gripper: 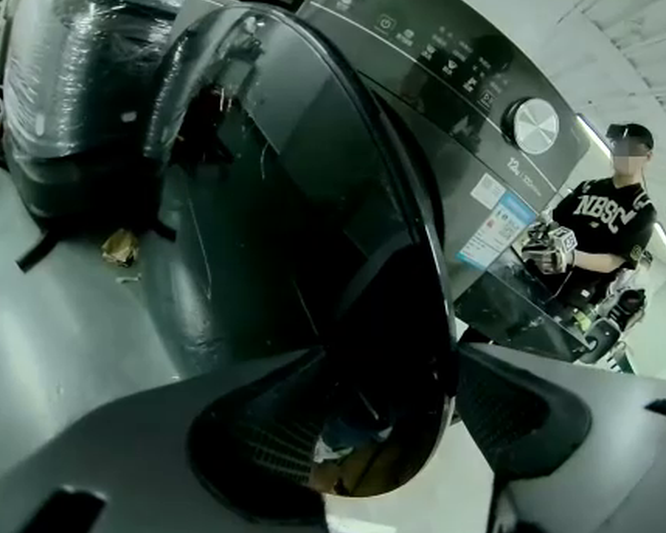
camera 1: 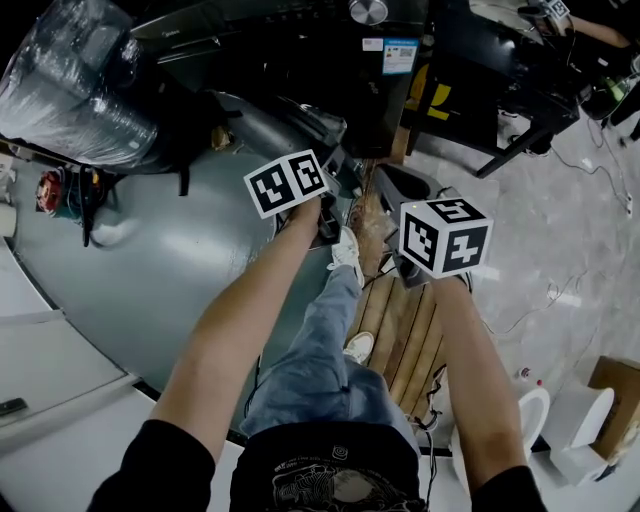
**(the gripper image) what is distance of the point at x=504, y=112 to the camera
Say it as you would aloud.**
One hundred seventy-five millimetres

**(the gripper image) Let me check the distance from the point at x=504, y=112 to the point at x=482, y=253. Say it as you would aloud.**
One hundred eighty-five millimetres

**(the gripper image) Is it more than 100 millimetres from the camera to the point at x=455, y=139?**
Yes

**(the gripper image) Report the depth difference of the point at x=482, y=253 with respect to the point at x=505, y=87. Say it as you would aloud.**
One hundred eighteen millimetres

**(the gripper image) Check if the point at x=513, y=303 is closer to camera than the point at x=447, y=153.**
No

